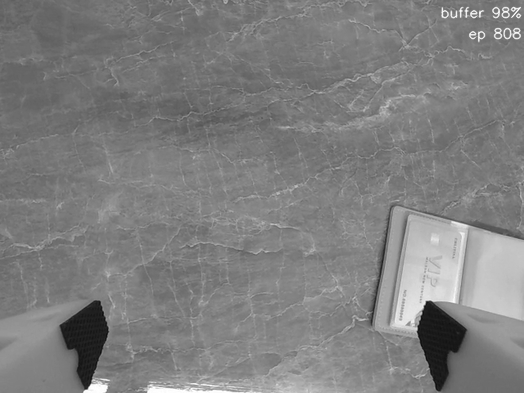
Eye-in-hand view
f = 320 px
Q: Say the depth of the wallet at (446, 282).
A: 27.2 cm
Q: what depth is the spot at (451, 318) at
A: 8.0 cm
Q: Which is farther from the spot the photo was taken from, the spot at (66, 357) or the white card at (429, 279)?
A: The white card at (429, 279)
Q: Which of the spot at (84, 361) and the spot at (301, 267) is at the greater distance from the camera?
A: The spot at (301, 267)
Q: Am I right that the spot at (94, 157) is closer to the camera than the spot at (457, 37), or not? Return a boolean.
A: True
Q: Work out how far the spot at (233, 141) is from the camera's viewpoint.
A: 25.3 cm
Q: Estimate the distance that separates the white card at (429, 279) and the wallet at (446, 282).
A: 1.5 cm
